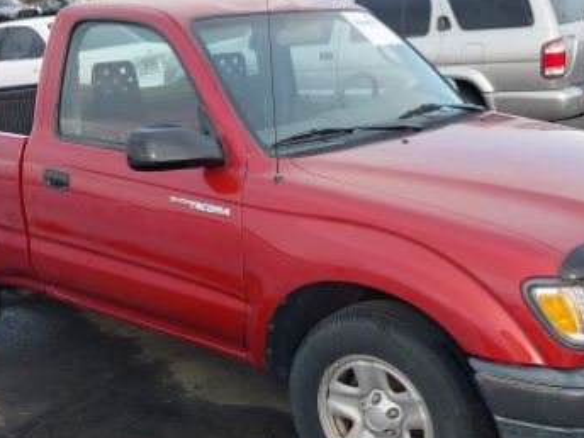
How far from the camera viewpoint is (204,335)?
383cm

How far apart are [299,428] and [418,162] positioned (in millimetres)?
1102

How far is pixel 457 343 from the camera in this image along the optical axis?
2.97m

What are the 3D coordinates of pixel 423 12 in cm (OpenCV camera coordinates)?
(135, -211, 946)

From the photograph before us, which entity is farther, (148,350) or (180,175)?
(148,350)

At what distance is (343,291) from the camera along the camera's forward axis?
3.39 m

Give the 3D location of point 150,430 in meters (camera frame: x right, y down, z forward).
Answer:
(-0.64, 0.95, 4.07)

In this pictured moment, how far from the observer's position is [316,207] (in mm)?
3250

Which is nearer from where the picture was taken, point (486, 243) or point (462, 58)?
point (486, 243)

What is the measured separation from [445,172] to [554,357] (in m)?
0.85

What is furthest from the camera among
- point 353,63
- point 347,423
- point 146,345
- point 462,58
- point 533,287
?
point 462,58

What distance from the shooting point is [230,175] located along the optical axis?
353 cm

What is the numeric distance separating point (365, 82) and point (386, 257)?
4.53 feet

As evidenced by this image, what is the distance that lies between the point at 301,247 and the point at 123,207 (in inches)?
39.2

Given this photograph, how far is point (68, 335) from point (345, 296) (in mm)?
2422

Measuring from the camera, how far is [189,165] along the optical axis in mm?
3446

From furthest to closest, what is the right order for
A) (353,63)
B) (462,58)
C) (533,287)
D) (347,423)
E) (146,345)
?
1. (462,58)
2. (146,345)
3. (353,63)
4. (347,423)
5. (533,287)

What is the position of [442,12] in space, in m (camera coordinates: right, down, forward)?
(1.53, -2.09, 9.35)

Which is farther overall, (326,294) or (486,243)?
(326,294)

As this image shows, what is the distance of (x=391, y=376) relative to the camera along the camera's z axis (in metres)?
3.15

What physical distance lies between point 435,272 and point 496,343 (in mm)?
298

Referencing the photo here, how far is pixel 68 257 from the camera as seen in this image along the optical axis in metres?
4.25

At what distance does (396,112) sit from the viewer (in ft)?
13.4
